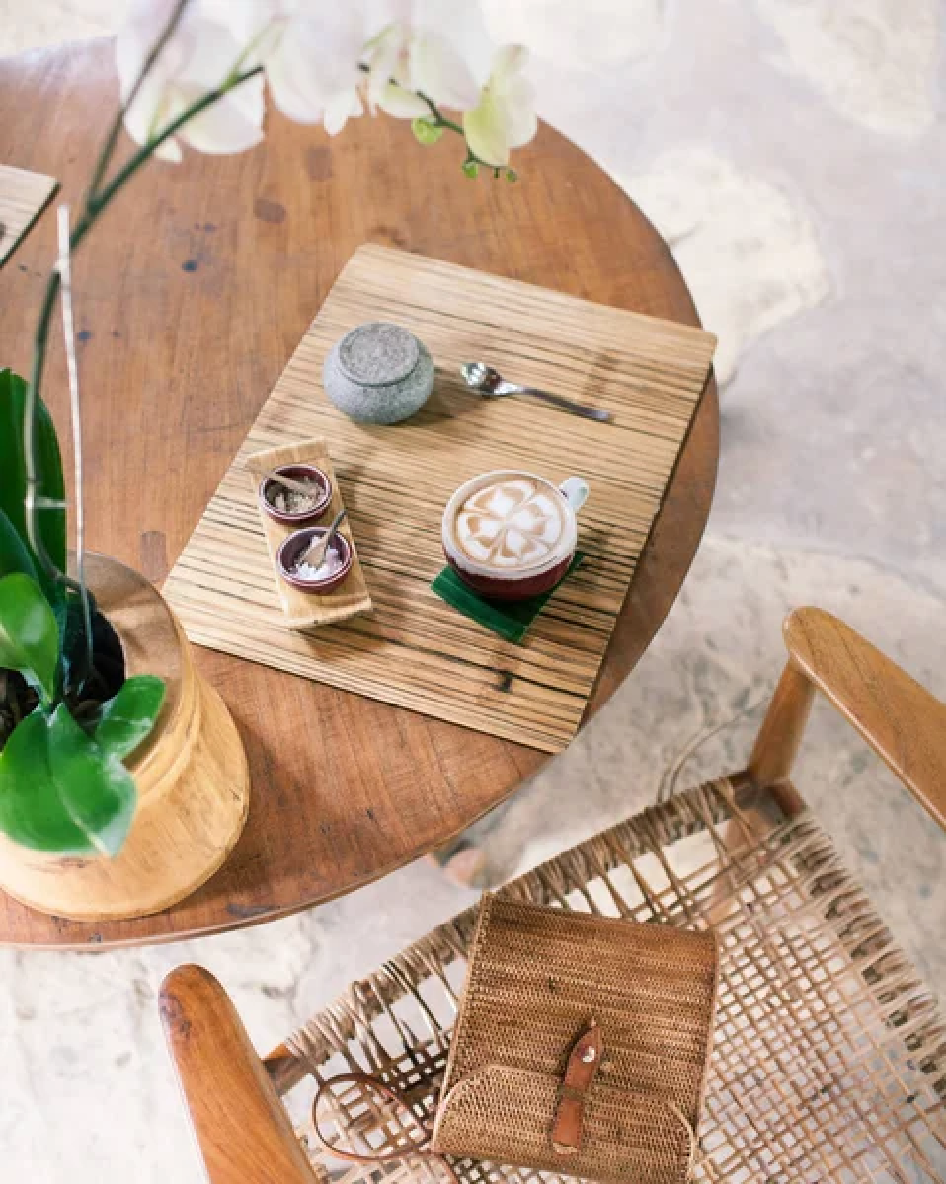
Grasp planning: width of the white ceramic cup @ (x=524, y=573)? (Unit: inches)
4.2
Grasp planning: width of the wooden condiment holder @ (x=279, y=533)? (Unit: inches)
2.7
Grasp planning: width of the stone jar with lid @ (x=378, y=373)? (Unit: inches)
3.8
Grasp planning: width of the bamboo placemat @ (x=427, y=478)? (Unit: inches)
17.0
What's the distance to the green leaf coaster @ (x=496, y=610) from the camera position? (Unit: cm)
140.5
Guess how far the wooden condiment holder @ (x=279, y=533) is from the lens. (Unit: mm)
1440
